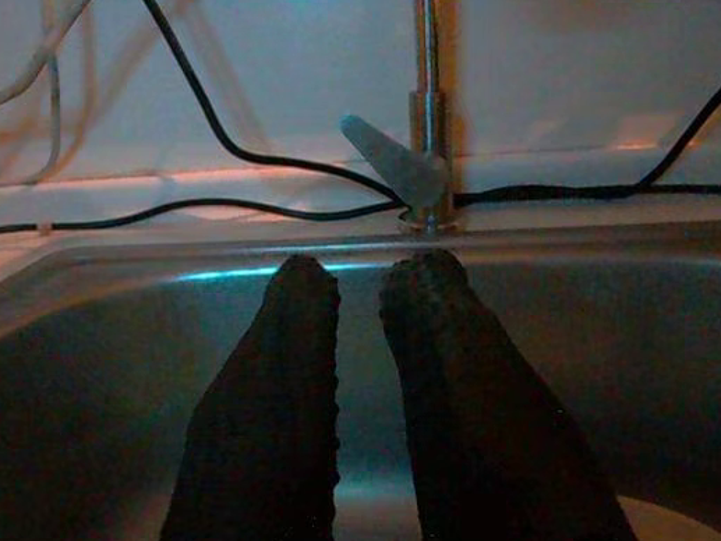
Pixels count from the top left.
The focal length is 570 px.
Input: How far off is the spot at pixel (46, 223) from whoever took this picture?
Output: 418 millimeters
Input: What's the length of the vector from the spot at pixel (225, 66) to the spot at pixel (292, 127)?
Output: 63 millimeters
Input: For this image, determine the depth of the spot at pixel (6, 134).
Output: 418 millimeters
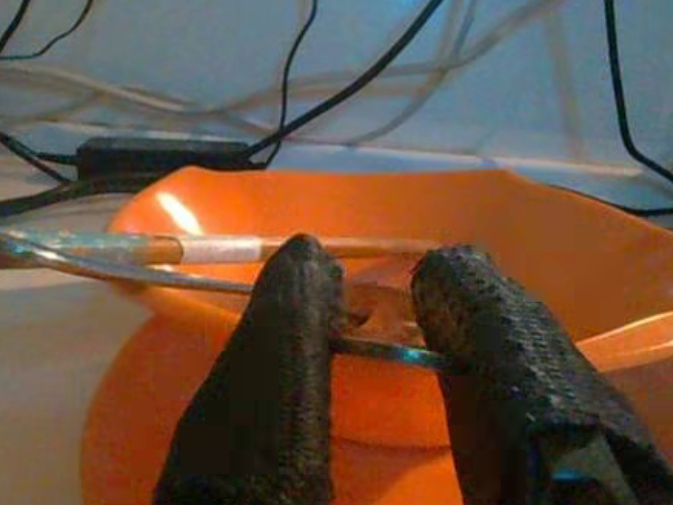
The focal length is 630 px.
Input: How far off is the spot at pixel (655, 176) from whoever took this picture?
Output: 523 millimeters
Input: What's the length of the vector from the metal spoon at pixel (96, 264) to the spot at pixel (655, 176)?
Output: 513 millimeters
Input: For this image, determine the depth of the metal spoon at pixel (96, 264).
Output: 128 millimeters
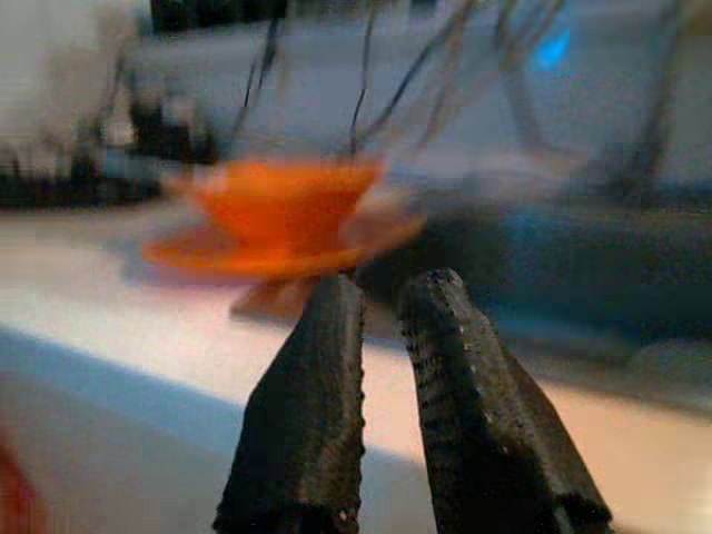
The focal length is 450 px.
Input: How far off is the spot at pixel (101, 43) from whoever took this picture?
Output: 819 millimeters
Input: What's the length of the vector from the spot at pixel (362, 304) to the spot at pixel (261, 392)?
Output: 27 millimeters
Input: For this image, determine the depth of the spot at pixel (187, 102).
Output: 798 millimeters
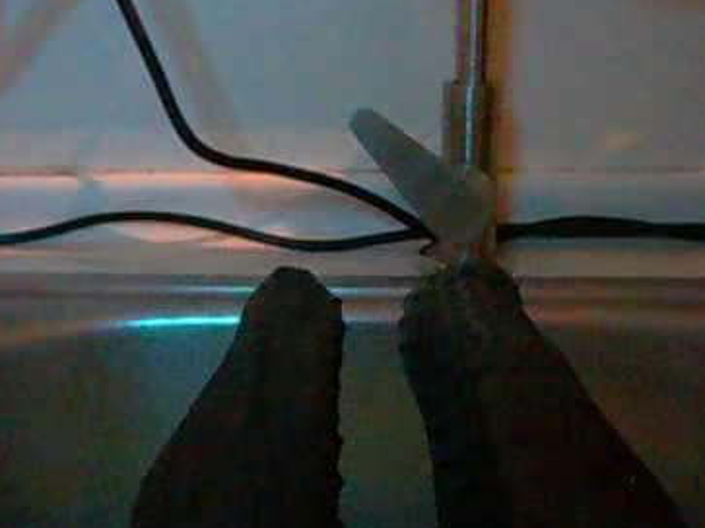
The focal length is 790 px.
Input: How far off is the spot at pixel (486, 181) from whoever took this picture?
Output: 336 millimeters
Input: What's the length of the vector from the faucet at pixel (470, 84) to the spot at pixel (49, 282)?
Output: 211 millimeters
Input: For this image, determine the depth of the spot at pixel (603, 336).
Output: 328 millimeters
